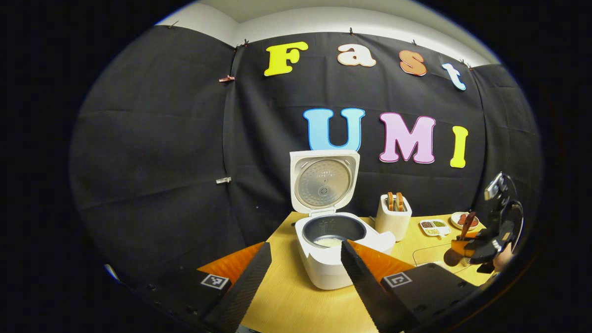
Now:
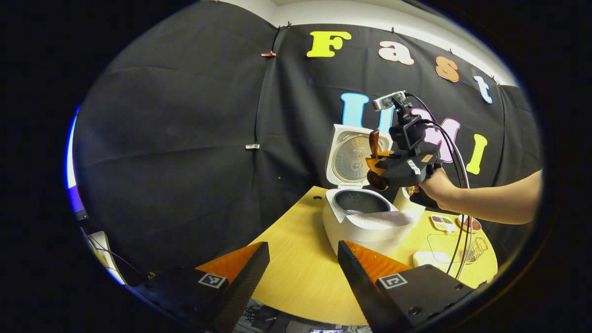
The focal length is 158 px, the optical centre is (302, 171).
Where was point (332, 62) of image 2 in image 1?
[291, 78]
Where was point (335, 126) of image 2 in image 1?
[291, 155]
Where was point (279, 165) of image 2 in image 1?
[254, 193]
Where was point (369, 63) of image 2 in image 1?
[329, 72]
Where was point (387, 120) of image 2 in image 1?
[356, 132]
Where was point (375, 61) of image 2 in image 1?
[335, 69]
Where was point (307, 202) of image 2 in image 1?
[285, 231]
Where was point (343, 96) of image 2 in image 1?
[306, 114]
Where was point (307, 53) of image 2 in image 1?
[265, 72]
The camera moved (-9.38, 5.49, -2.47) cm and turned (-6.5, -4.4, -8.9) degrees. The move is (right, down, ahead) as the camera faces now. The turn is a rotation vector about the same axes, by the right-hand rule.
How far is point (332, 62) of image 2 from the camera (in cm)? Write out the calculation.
Match in image 1: (291, 78)
Lens distortion: too large to triangulate
Depth ~ 74.5 cm
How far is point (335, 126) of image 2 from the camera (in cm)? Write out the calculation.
Match in image 1: (291, 155)
Lens distortion: too large to triangulate
Depth ~ 49.3 cm
